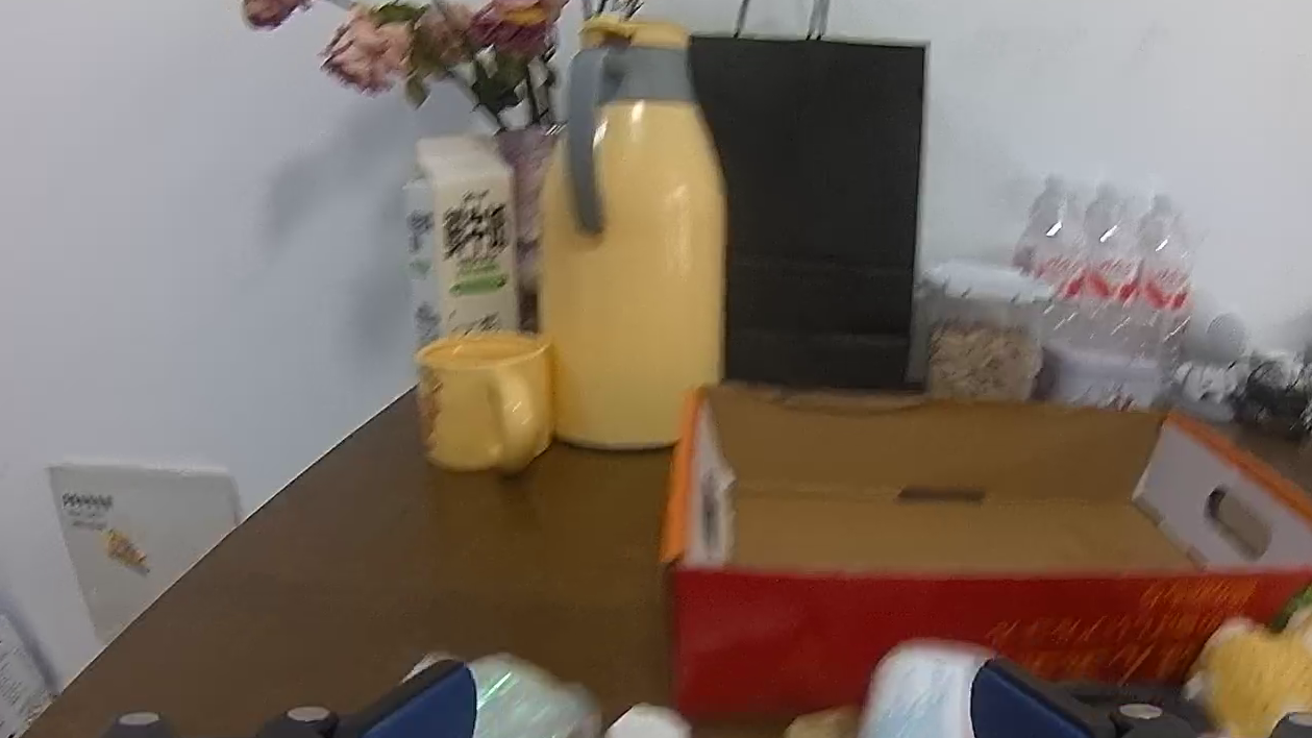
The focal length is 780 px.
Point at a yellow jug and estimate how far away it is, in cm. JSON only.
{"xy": [635, 189], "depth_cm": 50.2}
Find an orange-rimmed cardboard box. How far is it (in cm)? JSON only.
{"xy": [832, 527], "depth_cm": 45.8}
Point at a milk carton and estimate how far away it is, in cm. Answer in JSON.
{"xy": [461, 203], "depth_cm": 58.0}
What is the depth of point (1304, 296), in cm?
73.3
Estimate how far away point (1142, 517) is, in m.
0.476
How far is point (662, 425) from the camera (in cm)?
56.6
